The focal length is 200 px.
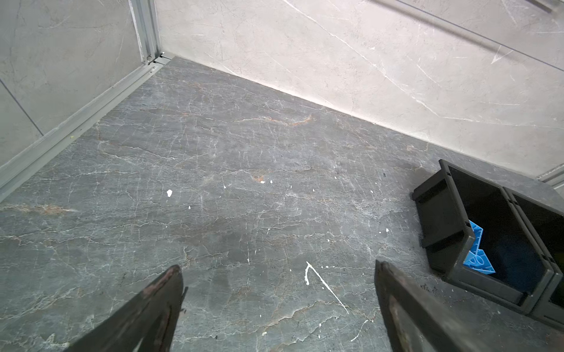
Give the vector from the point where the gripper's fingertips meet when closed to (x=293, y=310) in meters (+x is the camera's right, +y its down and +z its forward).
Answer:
(0.014, 0.099, 0.126)

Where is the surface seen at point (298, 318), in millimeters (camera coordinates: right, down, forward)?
(18, 156, 217)

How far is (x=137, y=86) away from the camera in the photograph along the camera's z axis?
37.2cm

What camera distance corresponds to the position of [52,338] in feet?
0.537

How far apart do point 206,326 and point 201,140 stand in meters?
0.242

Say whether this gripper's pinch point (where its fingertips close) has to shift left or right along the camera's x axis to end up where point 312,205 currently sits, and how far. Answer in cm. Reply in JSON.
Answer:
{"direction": "right", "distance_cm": 5.0}

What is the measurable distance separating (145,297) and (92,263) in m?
0.192

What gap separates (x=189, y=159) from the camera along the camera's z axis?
0.305m

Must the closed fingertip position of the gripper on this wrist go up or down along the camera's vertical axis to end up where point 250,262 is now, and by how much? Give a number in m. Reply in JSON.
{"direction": "down", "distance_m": 0.057}

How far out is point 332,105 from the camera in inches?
21.08

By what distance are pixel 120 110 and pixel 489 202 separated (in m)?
0.652

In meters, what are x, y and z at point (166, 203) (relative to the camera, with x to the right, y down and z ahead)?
(-0.149, 0.044, 0.254)

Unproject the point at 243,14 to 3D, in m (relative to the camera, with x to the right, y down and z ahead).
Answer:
(-0.082, -0.308, 0.425)

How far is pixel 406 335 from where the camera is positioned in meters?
0.076

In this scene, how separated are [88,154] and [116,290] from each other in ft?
0.587

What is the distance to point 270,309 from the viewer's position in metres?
0.215

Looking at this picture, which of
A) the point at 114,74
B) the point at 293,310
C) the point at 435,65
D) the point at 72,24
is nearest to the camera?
the point at 293,310

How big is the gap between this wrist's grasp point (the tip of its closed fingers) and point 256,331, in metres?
0.153

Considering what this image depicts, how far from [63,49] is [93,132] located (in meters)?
0.147

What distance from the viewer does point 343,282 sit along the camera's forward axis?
0.830ft

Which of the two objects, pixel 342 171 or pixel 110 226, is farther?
pixel 342 171

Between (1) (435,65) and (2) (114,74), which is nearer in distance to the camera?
(2) (114,74)

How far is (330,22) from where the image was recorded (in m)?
0.416

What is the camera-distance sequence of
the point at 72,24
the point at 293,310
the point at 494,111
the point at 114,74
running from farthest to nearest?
the point at 494,111 > the point at 114,74 > the point at 72,24 > the point at 293,310

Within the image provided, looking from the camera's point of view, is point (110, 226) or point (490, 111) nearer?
point (110, 226)

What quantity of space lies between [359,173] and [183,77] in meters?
0.414

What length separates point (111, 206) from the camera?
0.772 ft
